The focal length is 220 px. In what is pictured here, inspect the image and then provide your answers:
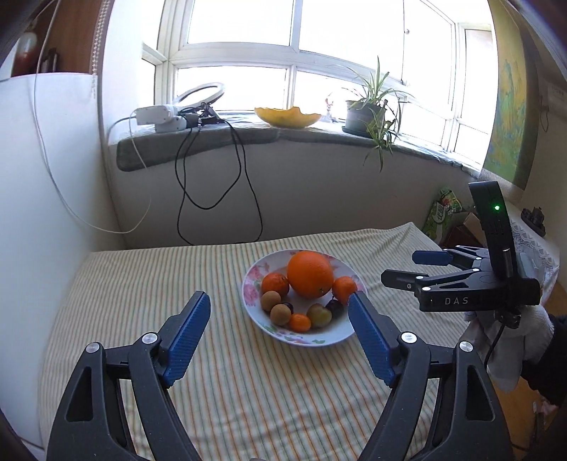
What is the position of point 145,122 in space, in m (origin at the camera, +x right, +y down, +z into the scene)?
(-0.346, -0.292, 0.430)

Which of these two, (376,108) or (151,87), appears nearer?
(376,108)

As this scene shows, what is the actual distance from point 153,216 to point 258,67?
1.02 m

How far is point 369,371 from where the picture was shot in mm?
213

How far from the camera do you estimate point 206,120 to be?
49.9cm

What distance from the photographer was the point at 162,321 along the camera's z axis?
0.830 feet

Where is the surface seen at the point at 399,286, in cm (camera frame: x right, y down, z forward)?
(13.0, 5.5, 20.7)

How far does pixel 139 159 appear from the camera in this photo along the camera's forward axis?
0.42 m

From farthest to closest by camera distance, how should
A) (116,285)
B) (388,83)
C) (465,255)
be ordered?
(388,83), (116,285), (465,255)

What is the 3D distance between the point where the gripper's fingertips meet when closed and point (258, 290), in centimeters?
17.2

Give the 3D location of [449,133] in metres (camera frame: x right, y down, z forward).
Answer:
(1.574, -0.942, 1.383)

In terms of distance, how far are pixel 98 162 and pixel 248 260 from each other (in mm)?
449

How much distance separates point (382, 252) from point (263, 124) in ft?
1.43

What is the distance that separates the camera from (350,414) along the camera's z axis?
6.60 inches

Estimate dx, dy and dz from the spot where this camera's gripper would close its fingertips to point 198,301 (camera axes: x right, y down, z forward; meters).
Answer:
(-0.039, -0.003, -0.034)

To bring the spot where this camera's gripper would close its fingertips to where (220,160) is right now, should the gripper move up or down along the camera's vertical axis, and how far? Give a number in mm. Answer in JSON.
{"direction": "up", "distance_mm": 215}

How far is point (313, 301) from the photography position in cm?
29.9

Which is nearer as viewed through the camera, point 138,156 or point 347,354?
point 347,354

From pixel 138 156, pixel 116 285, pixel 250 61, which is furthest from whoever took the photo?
pixel 250 61

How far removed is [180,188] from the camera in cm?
49.5

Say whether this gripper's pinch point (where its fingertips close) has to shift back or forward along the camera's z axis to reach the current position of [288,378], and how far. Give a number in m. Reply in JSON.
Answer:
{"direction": "forward", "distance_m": 0.077}

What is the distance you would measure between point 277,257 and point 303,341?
0.489 ft

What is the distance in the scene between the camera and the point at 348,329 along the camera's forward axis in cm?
24.1

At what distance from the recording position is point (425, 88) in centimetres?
114.4

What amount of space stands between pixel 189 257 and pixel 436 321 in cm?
44.0

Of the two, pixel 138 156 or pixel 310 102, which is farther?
pixel 310 102

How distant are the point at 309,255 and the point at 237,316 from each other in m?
0.13
